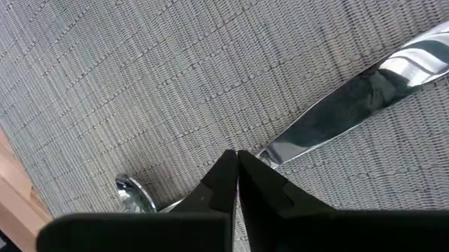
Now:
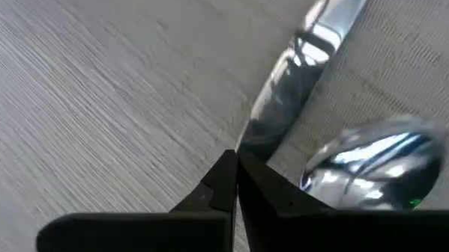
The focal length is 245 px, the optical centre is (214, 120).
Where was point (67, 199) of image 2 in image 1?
[75, 139]
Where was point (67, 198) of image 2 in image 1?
[75, 138]
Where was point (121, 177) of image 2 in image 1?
[113, 115]
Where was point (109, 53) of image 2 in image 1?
[89, 2]
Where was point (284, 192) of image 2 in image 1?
on the gripper
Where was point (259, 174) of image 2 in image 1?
on the gripper
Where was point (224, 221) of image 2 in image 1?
on the gripper
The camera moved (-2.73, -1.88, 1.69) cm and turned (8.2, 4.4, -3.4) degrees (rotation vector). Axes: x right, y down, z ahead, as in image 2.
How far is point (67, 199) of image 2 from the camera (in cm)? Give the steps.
Same point in image 1: (75, 139)
Lens distortion: small
Corrected for the turn = (75, 139) rotated by (-8.2, -4.4, 3.4) degrees = (44, 167)
Parallax in y = 167 - 199 = -32 px
Pixels from centre = 167 - 120 = 47 px
Depth = (focal length · move down - pixels from centre · move ahead) / parallax = (245 · (-1.88) - 47 · 1.69) / (-32) = (-460.6 - 79.43) / (-32) = -540.03 / (-32) = 16.9 cm
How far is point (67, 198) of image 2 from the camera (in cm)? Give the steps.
Same point in image 1: (75, 138)
Lens distortion: small
Corrected for the turn = (75, 138) rotated by (-8.2, -4.4, 3.4) degrees = (44, 166)
Parallax in y = 166 - 198 = -32 px
Pixels from centre = 166 - 120 = 46 px
Depth = (focal length · move down - pixels from centre · move ahead) / parallax = (245 · (-1.88) - 46 · 1.69) / (-32) = (-460.6 - 77.74) / (-32) = -538.34 / (-32) = 16.8 cm
